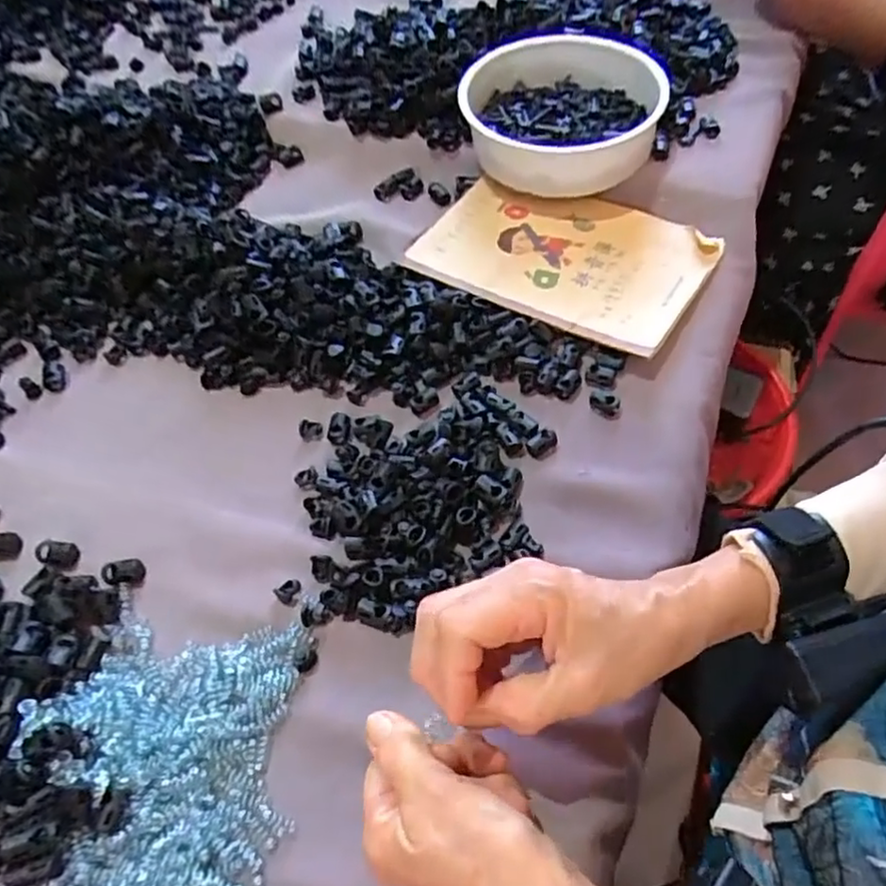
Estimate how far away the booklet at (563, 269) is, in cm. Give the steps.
Edge pixels: (444, 211), (696, 298)
True size ~ 20.4 cm
Size in the image = sqrt((696 - 444)**2 + (298 - 211)**2) = 267 px
Focal length ~ 650 px
Depth = focal length * true size / size in the image = 650 * 20.4 / 267 = 49.7 cm
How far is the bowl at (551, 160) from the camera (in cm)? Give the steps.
Edge pixels: (457, 99), (670, 99)
True size ~ 17.7 cm
Size in the image = 670 - 457 = 213 px
Depth = focal length * true size / size in the image = 650 * 17.7 / 213 = 54.0 cm
